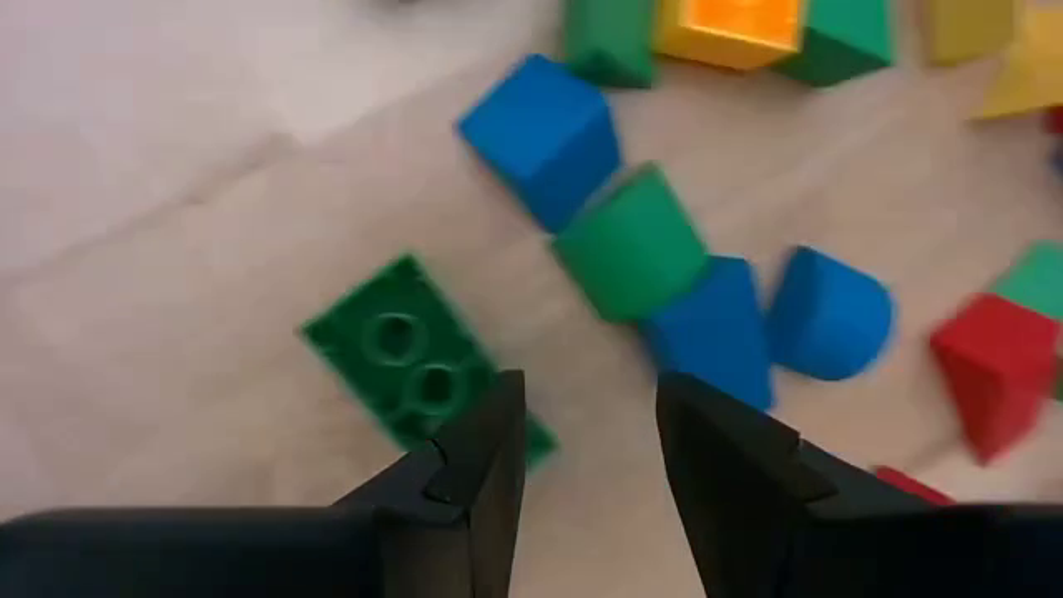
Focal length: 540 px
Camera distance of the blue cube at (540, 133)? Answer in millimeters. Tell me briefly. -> The blue cube at (540, 133) is at a depth of 133mm.
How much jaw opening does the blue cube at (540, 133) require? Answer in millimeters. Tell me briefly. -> Edge to edge, the blue cube at (540, 133) spans 38mm.
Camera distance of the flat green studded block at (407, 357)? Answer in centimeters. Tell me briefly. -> The flat green studded block at (407, 357) has a depth from the camera of 13.0cm.
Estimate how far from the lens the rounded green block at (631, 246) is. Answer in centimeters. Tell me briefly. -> Seen from the camera, the rounded green block at (631, 246) lies at a depth of 14.2cm.
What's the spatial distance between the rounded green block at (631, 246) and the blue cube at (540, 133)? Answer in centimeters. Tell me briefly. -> Going straight from the rounded green block at (631, 246) to the blue cube at (540, 133) covers 3.7cm.
